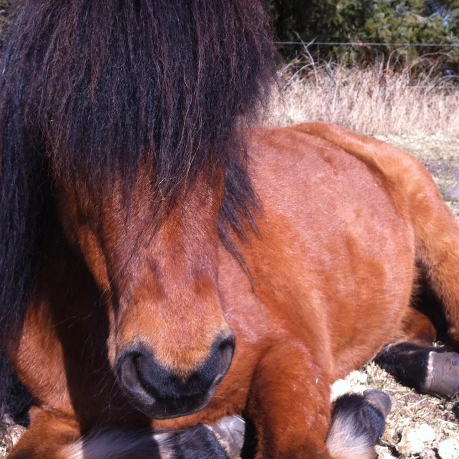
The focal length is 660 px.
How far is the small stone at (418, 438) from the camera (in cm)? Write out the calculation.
Opposite edges: (399, 439), (435, 439)
Real span ≈ 12.6 cm
Apparent span = 435 − 399 = 36 px
Distance = focal length × real span / apparent span = 660 × 12.6 / 36 = 231.0 cm
